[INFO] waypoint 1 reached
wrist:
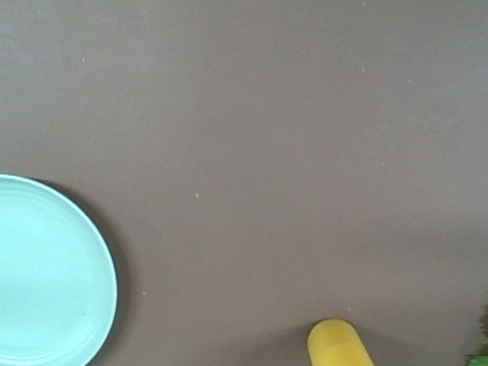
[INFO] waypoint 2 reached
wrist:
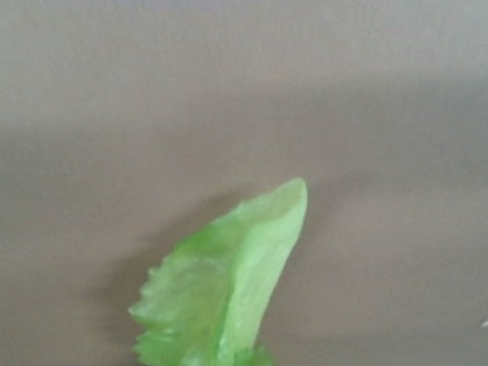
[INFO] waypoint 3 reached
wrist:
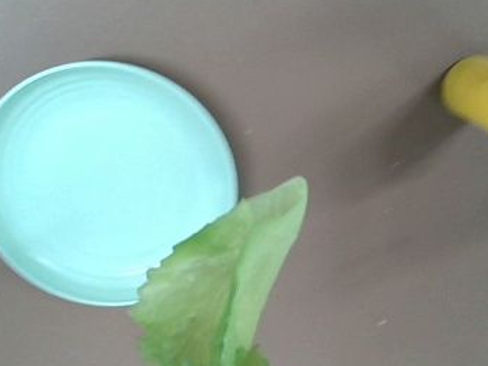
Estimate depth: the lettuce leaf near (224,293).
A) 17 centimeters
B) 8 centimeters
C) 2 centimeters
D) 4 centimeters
A
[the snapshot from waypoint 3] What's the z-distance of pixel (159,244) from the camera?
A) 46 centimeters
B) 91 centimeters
A
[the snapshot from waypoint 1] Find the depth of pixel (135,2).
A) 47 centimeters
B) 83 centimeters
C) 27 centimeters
A
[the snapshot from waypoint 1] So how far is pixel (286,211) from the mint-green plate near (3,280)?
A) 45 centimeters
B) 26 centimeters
B
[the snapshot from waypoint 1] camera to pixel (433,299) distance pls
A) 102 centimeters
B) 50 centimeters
B
